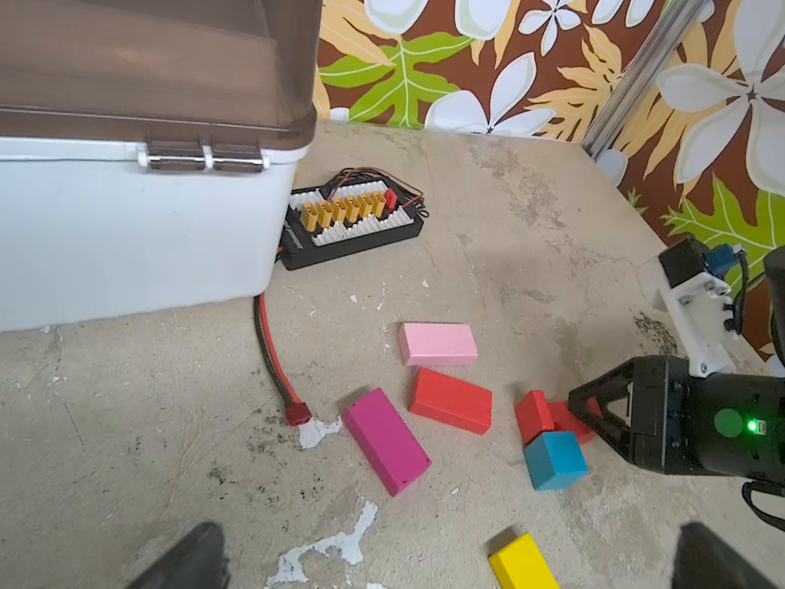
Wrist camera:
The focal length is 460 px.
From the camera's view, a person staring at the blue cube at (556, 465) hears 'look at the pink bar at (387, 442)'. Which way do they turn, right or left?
left
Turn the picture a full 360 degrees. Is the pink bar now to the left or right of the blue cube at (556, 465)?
left
